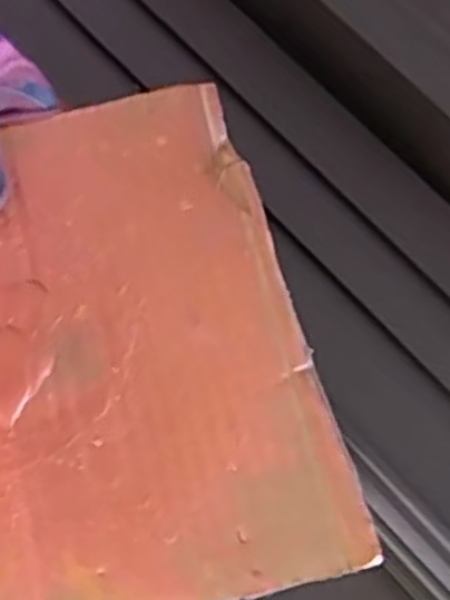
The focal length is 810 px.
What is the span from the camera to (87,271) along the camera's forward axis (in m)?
0.276

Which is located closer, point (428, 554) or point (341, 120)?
point (428, 554)

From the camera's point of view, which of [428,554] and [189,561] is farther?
[428,554]

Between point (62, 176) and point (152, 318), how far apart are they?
64 millimetres

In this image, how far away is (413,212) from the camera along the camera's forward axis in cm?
33.9

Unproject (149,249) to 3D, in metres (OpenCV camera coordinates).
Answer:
(-0.026, -0.017, 0.280)

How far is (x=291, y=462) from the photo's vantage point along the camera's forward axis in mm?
251

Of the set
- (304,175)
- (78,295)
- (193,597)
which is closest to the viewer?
(193,597)

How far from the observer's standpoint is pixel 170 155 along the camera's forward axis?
0.292 metres

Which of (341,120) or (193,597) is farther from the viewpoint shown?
(341,120)

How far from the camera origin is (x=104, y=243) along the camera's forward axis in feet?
0.923

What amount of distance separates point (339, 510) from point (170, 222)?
0.112 meters

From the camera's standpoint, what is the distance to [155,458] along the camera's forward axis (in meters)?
0.253

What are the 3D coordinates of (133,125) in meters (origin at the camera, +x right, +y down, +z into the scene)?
(-0.034, -0.063, 0.296)

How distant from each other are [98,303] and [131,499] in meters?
0.066

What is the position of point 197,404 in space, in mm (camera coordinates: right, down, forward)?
(-9, 34, 259)

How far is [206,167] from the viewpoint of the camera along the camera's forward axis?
291 millimetres

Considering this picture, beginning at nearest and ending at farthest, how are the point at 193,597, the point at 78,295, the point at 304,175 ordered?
the point at 193,597, the point at 78,295, the point at 304,175

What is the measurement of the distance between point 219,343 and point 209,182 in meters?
0.060

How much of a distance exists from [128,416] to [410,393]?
0.116m

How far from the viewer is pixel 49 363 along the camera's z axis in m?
0.262

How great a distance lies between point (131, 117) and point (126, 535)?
0.148 metres

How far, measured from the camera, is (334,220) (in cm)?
33.9
